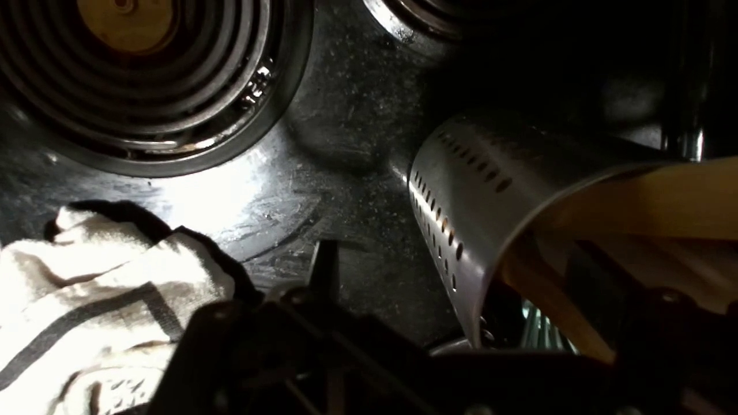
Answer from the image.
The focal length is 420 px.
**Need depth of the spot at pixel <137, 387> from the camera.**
About 11.8 inches.

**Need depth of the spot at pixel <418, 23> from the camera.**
About 11.4 inches.

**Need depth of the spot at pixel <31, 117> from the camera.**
About 11.4 inches.

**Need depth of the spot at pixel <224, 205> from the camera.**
About 12.6 inches.

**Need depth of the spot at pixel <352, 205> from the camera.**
About 12.8 inches.

